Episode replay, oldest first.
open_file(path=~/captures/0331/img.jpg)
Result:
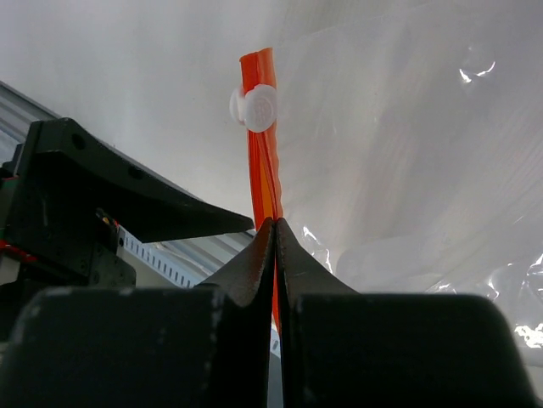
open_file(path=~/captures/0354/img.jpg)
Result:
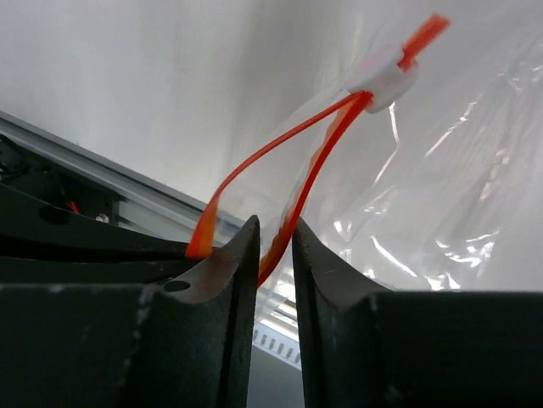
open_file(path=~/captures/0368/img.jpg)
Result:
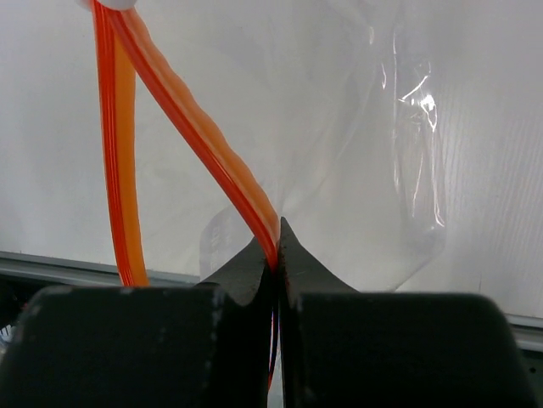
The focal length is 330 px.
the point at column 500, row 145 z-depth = 12 inches.
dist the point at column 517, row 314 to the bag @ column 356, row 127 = 10 inches.
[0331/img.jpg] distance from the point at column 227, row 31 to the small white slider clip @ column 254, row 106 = 9 inches.
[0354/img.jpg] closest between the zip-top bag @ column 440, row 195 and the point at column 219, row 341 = The point at column 219, row 341.
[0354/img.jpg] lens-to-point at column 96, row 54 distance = 13 inches.
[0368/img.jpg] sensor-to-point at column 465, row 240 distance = 13 inches.
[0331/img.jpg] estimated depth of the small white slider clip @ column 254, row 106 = 5 inches.
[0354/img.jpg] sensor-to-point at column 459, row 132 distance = 10 inches.
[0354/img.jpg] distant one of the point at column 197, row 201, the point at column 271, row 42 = The point at column 197, row 201.
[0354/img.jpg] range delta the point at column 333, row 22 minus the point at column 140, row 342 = 9 inches.
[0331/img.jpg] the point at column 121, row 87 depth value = 15 inches.
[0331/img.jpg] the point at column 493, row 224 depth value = 10 inches.
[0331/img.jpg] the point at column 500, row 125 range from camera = 9 inches.
